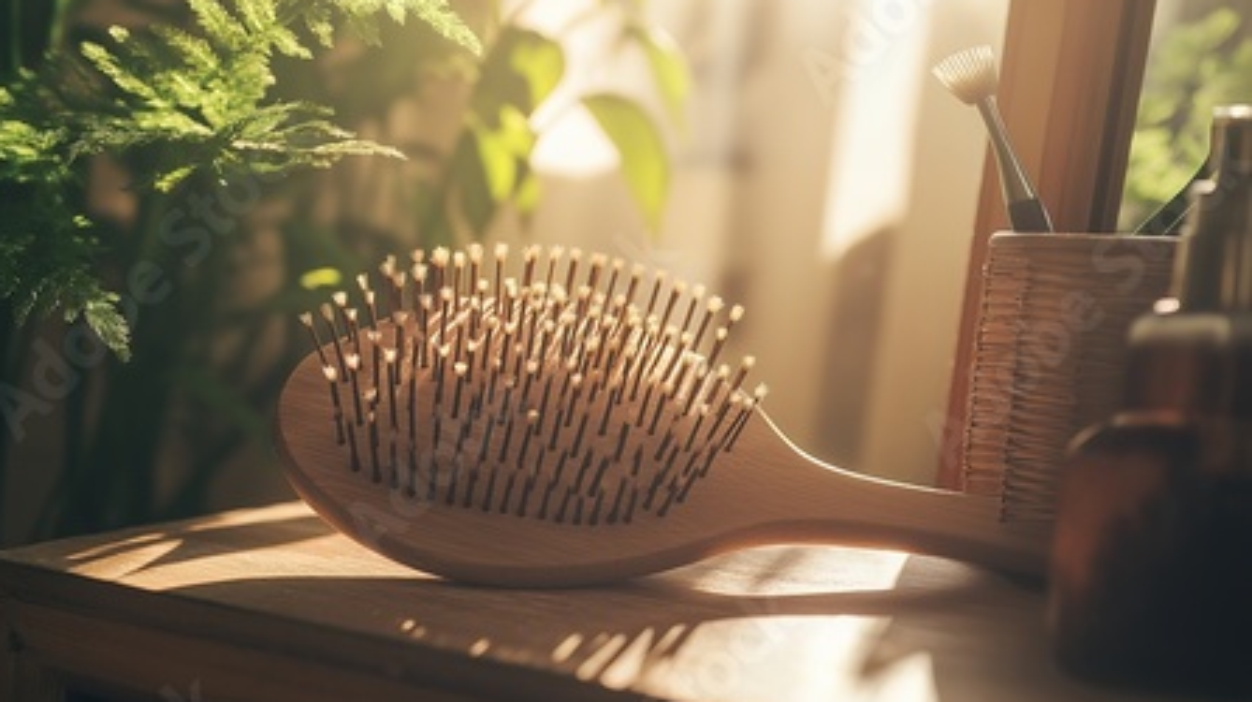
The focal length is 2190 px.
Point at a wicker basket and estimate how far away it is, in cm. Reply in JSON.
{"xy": [1051, 355], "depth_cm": 63.8}
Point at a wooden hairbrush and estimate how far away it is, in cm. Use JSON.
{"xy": [574, 433], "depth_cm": 64.2}
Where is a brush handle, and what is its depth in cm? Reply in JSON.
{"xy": [868, 509], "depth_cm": 63.7}
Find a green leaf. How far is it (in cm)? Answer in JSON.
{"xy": [635, 153], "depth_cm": 89.1}
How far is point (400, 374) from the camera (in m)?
0.651
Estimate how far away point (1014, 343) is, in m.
0.649
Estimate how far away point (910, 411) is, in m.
0.845
